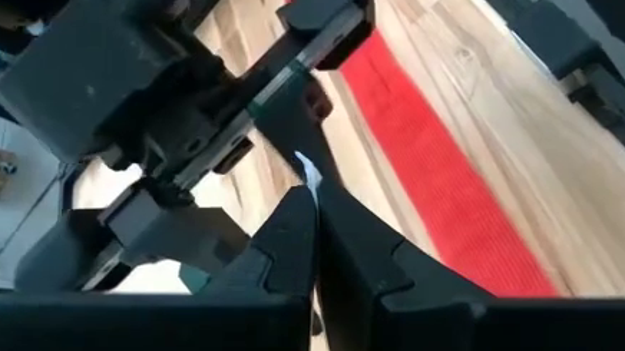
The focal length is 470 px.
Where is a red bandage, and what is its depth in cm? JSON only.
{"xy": [439, 152], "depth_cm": 33.3}
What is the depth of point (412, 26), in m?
0.390
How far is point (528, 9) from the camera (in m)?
0.260
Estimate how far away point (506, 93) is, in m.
0.310
